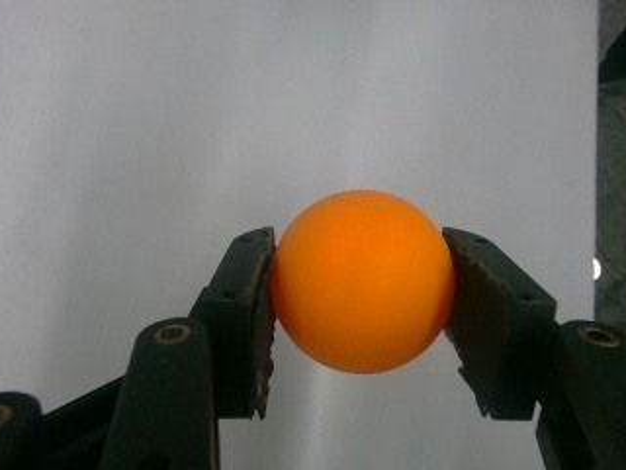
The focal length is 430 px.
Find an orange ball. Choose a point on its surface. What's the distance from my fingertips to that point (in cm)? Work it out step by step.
Where the fingertips would meet: at (357, 263), depth ≈ 11.4 cm
Orange ball: at (362, 269), depth ≈ 7.2 cm
Ahead = object depth - fingertip depth = 7.2 - 11.4 = -4.2 cm
Right of the fingertips ≈ -0.2 cm
Down from the fingertips ≈ -0.2 cm
Distance = √(ahead² + right² + down²) = √((-4.2)² + (-0.2)² + (-0.2)²) = 4.2 cm
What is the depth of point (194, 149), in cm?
18.4
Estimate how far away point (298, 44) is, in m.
0.194
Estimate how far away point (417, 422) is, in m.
0.172
